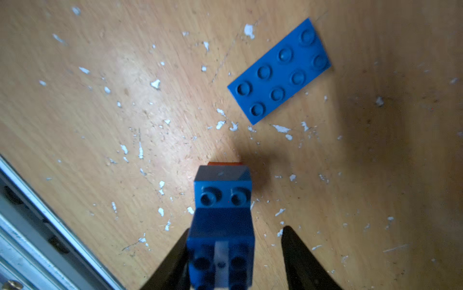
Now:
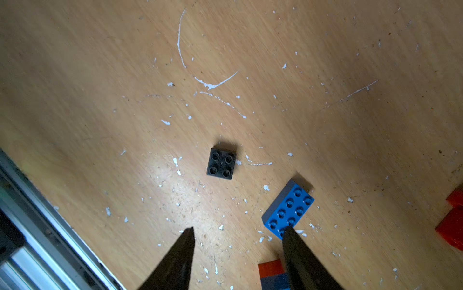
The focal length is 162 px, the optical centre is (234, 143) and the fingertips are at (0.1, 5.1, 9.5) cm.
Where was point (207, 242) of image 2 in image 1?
[129, 103]
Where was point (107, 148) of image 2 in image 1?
out of view
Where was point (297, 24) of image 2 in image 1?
out of view
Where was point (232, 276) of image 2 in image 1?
[164, 167]
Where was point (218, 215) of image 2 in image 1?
[153, 62]
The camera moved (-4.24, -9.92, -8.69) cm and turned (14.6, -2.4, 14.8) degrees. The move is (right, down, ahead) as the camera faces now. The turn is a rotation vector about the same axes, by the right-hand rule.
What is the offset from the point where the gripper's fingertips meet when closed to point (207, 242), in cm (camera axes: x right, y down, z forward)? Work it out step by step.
Same point in image 1: (129, 103)
Lens distortion: small, but non-square pixels can throw off triangulation
Depth ≈ 22.0 cm
Right of the camera ≈ -3.6 cm
Down from the camera ≈ 12.5 cm
From the fingertips = (right, down, depth) - fingertips = (-3.6, 12.5, 22.0) - (0.1, 5.1, 9.5) = (-3.7, 7.4, 12.5) cm
If I closed now, would that point be between the fingertips? no
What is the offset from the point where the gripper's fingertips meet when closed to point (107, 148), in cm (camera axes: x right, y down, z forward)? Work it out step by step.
Same point in image 1: out of view, so can't triangulate
Depth ≈ 20.9 cm
Right of the camera = (x - centre x) × depth / focal length = (107 - 234) × 20.9 / 162 = -16.4 cm
Down from the camera = (y - centre y) × depth / focal length = (148 - 143) × 20.9 / 162 = 0.6 cm
From the fingertips = (right, down, depth) - fingertips = (-16.4, 0.6, 20.9) - (0.1, 5.1, 9.5) = (-16.5, -4.5, 11.4) cm
If I closed now, would that point be between the fingertips? no
